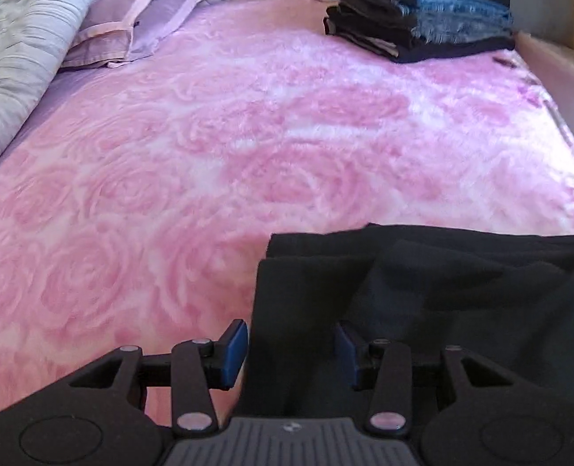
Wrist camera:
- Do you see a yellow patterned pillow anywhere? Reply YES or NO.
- NO
- Straight-line distance, the spot at x=139, y=98 to the spot at x=281, y=203 in cm? Round it.
- 32 centimeters
- Quick one: the pink rose blanket at x=192, y=151 nearer the lens than the spot at x=178, y=414? Reply YES or NO.
- NO
